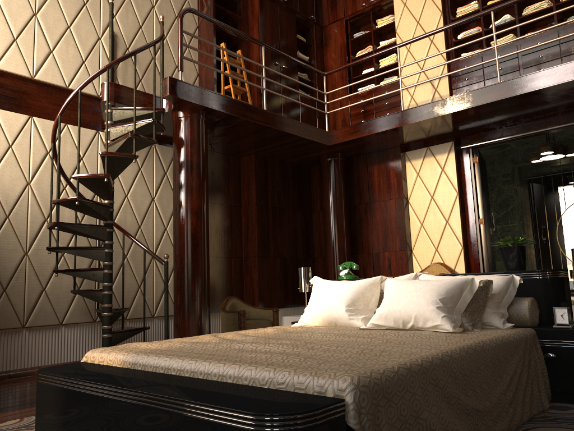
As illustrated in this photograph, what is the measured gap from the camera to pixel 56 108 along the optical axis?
14.8ft

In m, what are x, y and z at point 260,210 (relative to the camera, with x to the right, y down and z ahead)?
(-0.31, -0.06, 5.85)

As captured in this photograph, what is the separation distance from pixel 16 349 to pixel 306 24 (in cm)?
523

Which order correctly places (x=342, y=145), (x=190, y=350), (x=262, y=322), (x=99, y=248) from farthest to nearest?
(x=342, y=145) → (x=262, y=322) → (x=99, y=248) → (x=190, y=350)

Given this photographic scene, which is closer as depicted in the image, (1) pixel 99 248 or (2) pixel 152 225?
(1) pixel 99 248

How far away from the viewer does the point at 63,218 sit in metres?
4.34

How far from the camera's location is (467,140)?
5.51 m

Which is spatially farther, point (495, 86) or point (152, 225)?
point (152, 225)

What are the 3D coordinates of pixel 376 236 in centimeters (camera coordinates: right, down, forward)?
(106, 25, 592)

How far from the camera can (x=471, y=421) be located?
174cm

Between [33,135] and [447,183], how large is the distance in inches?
163

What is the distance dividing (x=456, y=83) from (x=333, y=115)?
1.68 meters

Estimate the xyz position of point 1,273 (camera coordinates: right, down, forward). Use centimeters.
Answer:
(-224, 45, 391)

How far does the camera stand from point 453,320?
2330 mm

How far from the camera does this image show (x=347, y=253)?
587 cm

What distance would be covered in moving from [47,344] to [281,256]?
276 centimetres

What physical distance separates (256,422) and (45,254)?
360cm

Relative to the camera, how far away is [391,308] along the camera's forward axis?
98.1 inches

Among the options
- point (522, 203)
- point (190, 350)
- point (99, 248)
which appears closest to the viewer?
point (190, 350)

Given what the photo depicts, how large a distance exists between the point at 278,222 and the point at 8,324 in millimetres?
3103

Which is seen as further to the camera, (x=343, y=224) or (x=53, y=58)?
(x=343, y=224)

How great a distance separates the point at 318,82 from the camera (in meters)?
6.69

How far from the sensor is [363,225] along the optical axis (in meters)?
6.05
